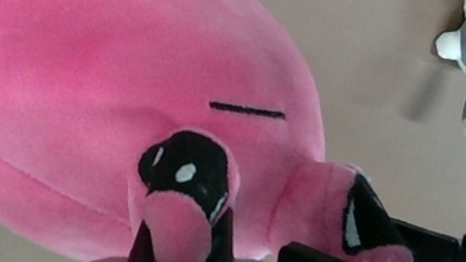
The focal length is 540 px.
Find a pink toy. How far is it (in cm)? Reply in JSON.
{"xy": [98, 87], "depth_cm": 17.1}
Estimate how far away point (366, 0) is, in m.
0.669
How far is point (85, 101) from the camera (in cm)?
16.9
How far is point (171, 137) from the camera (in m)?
0.154
